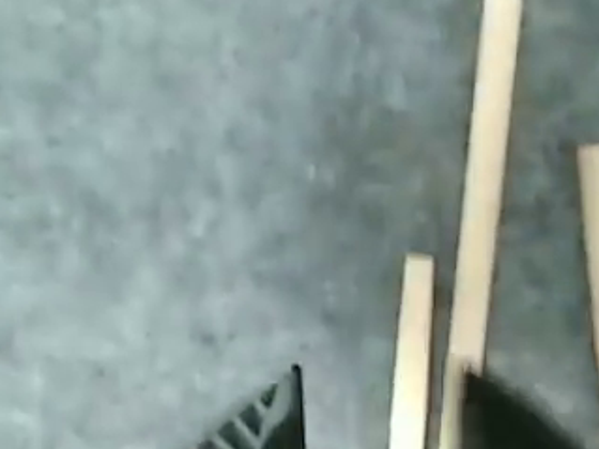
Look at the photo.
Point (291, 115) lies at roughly 14 cm from the camera.
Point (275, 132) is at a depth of 14 cm.
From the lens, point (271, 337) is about 14 cm away.
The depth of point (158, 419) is 15 cm.
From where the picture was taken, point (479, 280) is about 13 cm away.
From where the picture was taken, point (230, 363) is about 14 cm away.
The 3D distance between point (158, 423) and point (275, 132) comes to 5 cm.
